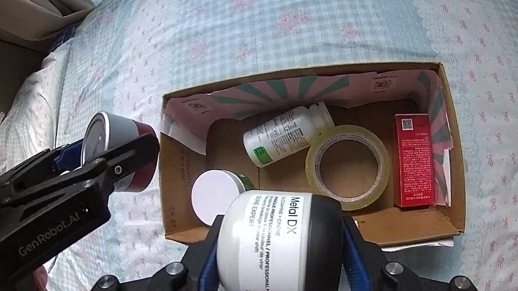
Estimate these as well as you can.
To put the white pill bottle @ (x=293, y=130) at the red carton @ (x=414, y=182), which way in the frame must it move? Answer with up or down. Down
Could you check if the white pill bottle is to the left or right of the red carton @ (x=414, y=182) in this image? Left
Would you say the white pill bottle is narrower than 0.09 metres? Yes
